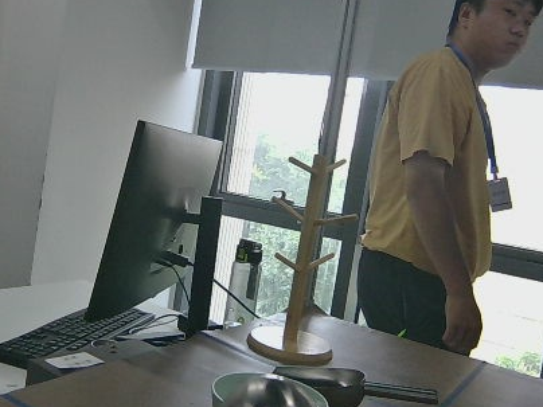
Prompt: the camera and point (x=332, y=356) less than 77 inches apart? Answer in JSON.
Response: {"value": true}

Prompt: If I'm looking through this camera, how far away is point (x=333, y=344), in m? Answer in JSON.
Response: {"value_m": 1.183}

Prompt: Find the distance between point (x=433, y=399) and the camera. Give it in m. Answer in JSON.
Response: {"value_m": 0.818}

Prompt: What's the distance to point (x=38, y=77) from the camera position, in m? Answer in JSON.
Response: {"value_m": 2.340}

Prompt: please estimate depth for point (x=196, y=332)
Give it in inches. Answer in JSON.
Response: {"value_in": 46.5}

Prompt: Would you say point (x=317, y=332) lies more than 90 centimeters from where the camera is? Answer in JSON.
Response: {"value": true}

